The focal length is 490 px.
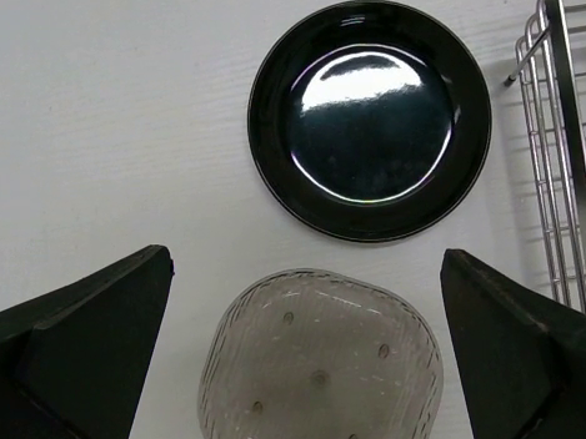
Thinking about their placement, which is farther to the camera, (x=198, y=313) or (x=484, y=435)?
(x=198, y=313)

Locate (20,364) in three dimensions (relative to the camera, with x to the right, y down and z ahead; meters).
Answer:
(-0.044, 0.023, 0.081)

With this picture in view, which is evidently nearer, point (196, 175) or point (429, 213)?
point (429, 213)

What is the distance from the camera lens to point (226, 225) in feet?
1.06

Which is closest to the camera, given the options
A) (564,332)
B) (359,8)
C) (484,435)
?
(564,332)

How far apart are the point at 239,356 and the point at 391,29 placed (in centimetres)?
22.8

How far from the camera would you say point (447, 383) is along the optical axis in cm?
31.8

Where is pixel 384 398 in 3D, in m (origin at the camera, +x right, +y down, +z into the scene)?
(0.059, 0.115, 0.313)

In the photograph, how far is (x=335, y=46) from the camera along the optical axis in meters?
0.30

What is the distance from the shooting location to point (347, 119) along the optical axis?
1.012 feet

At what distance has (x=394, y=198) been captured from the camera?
0.31 meters

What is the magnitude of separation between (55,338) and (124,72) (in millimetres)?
271

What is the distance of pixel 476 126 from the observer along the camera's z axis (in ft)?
0.97

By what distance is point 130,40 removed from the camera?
12.78 inches

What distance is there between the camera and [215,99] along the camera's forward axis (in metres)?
0.32

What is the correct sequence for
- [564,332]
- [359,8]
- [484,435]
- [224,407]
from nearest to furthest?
[564,332]
[484,435]
[359,8]
[224,407]

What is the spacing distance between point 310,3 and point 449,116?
117mm

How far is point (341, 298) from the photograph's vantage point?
1.027 feet

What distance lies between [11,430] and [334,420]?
0.27m

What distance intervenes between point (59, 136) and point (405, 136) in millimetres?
226

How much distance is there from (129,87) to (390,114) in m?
0.17

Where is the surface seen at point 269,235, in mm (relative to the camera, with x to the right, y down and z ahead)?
(-15, 10, 322)

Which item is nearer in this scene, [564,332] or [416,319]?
[564,332]
